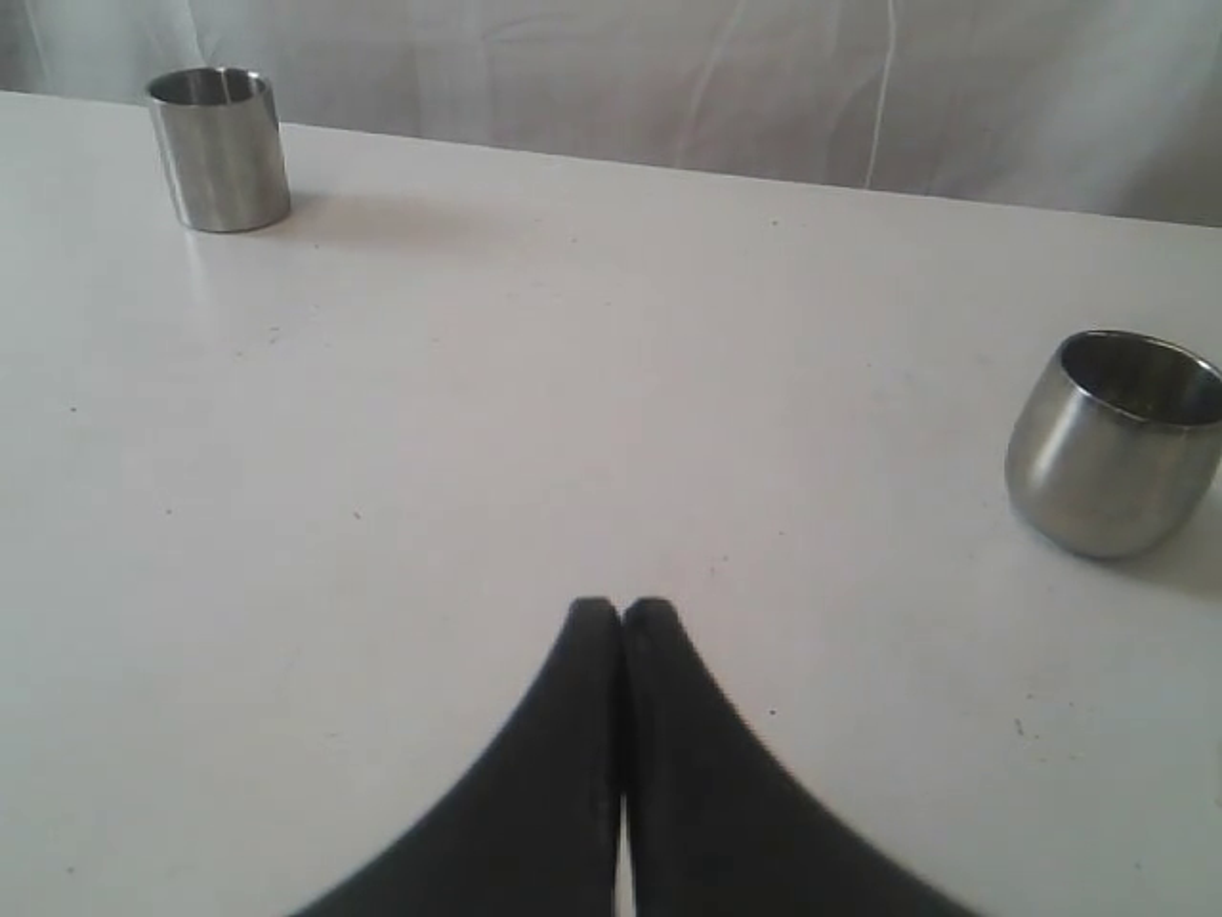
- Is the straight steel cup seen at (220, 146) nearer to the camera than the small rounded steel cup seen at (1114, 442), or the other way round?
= small rounded steel cup
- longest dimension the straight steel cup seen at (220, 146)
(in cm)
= 10.9
